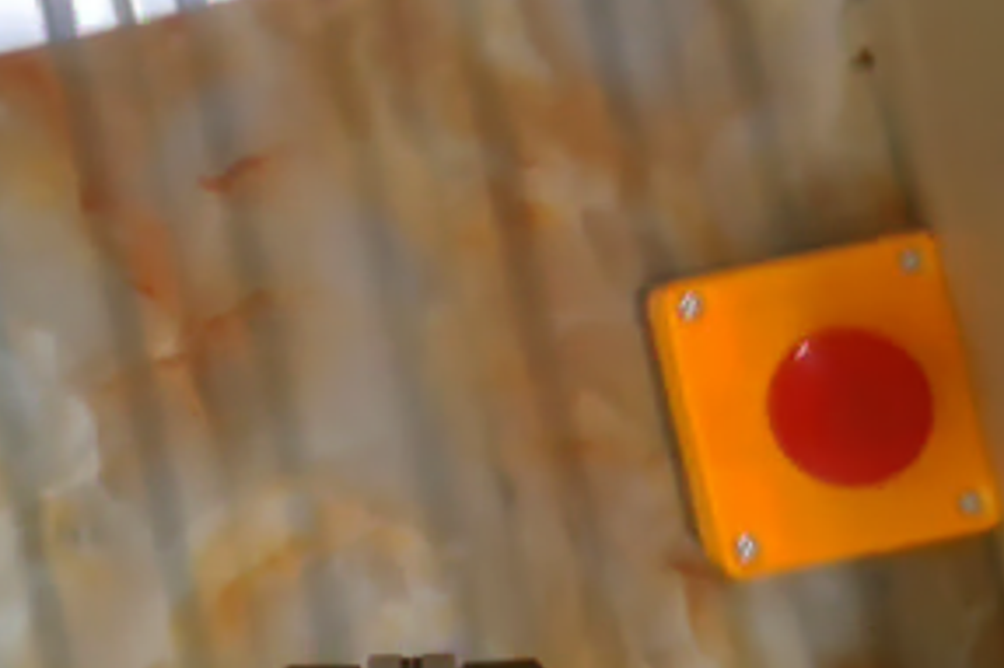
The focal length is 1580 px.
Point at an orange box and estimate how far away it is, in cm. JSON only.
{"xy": [806, 344], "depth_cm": 38.9}
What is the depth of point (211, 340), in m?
0.47
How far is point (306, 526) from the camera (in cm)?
46.8
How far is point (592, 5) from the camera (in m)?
0.48
